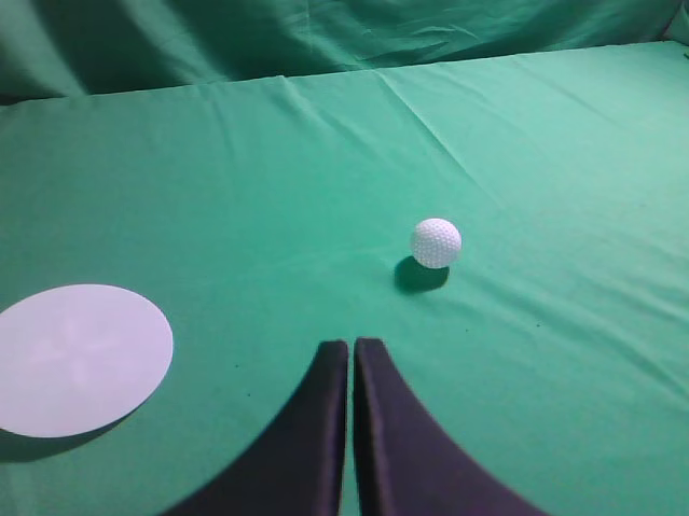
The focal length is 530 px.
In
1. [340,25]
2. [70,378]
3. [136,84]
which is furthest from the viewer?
[340,25]

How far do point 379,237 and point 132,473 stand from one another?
0.252 m

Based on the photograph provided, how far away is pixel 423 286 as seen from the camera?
40.8cm

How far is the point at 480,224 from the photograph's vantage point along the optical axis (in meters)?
0.469

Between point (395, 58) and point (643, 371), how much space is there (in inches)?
21.86

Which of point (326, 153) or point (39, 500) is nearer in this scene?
point (39, 500)

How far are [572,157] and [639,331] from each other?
239mm

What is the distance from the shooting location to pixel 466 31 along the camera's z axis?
2.518ft

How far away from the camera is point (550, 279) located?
0.419 meters

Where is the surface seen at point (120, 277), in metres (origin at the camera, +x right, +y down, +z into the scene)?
(-0.168, 0.014, 0.402)

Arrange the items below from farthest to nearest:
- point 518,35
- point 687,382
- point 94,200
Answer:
1. point 518,35
2. point 94,200
3. point 687,382

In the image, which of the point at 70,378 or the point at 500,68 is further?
the point at 500,68

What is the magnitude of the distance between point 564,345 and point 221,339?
9.27 inches

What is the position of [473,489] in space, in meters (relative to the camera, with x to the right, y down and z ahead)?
(0.016, 0.029, 0.067)

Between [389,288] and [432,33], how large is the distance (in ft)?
1.640

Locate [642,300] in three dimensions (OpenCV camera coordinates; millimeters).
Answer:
(225, 32, 406)

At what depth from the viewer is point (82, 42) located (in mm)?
611

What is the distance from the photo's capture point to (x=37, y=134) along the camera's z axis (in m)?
0.551

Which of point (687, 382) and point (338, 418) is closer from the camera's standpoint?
point (338, 418)

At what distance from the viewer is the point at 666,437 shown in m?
0.322

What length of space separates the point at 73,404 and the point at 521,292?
1.024ft

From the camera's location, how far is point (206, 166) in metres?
0.522

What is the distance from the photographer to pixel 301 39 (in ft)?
2.281
